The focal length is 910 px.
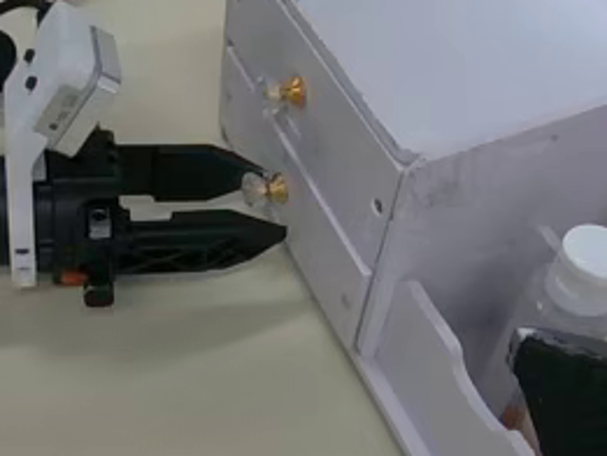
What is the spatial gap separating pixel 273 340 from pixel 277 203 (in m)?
0.06

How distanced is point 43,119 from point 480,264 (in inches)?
6.53

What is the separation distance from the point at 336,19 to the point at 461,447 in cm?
15.9

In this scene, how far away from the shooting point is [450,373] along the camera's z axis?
1.047 ft

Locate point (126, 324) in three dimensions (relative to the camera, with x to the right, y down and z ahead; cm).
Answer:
(-7.5, 4.1, 38.3)

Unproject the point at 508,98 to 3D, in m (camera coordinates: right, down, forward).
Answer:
(0.066, -0.043, 0.325)

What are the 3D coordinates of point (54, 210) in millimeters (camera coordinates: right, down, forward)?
(-94, -7, 338)

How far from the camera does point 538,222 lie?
34.9cm

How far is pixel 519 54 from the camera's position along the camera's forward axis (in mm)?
342

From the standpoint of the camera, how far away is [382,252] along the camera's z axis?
12.97 inches

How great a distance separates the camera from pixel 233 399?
368 millimetres

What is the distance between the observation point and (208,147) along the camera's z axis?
1.329 feet

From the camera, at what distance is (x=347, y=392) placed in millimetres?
379

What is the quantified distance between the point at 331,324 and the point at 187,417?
0.234 feet

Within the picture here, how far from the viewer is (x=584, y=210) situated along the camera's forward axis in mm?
359

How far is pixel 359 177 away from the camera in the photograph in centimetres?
33.1

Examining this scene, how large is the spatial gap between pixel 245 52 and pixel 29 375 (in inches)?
6.55

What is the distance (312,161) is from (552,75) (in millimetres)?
89
